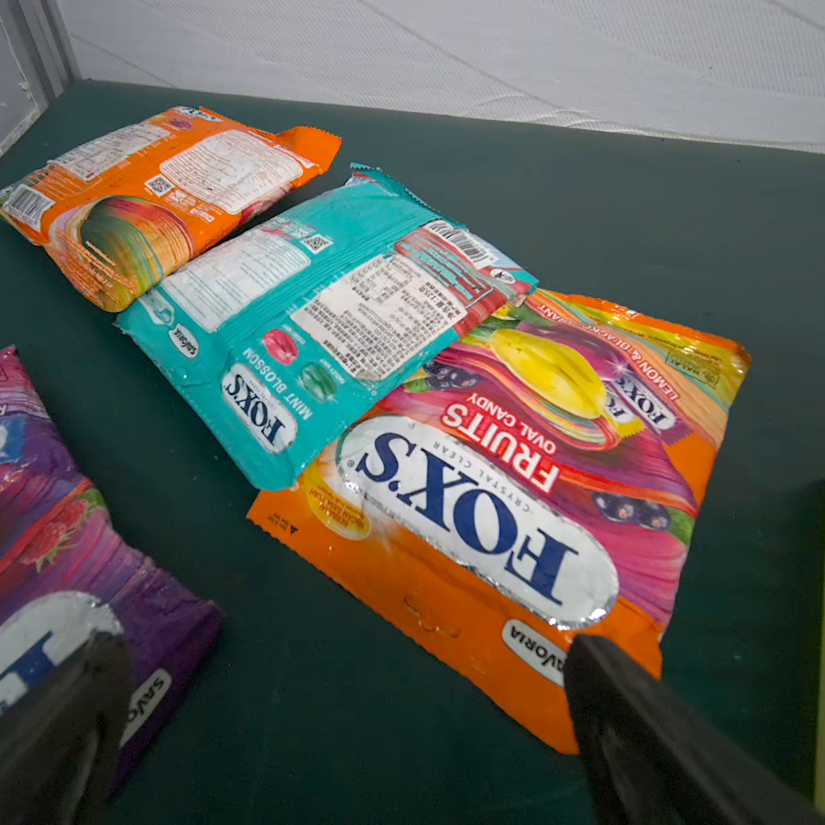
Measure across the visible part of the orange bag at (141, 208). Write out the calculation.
Real span ≈ 16.3 cm
Edge pixels: (49, 252), (312, 128)
Apparent span = sqrt((312 - 49)^2 + (252 - 128)^2) = 291 px
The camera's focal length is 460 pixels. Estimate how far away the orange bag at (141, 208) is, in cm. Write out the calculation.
Distance from the camera = focal length * real span / apparent span = 460 * 16.3 / 291 = 25.8 cm
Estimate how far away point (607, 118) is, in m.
0.36
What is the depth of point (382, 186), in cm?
26.3
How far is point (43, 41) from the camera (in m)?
0.35
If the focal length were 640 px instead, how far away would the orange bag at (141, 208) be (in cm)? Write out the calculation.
Distance from the camera = focal length * real span / apparent span = 640 * 16.3 / 291 = 35.8 cm
